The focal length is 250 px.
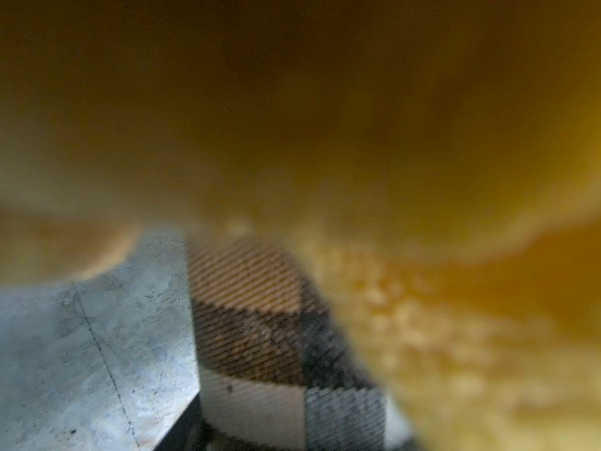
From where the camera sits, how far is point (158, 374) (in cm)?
14.0

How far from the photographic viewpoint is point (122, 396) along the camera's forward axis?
0.135m

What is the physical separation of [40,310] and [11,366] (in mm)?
26

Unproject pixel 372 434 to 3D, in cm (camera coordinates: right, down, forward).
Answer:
(1.6, 4.2, 5.4)

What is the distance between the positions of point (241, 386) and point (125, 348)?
0.381 feet

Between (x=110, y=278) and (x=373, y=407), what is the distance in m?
0.141

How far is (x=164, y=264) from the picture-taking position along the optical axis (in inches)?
5.70

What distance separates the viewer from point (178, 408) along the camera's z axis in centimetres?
14.3

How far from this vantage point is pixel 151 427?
13.9 centimetres

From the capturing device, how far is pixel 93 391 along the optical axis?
0.431ft

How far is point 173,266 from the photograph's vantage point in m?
0.146

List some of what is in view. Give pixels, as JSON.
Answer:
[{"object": "eyeglass case", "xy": [252, 312]}]

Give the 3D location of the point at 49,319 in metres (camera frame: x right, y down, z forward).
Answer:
(-0.122, 0.043, 0.129)

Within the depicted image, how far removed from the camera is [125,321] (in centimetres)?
13.7
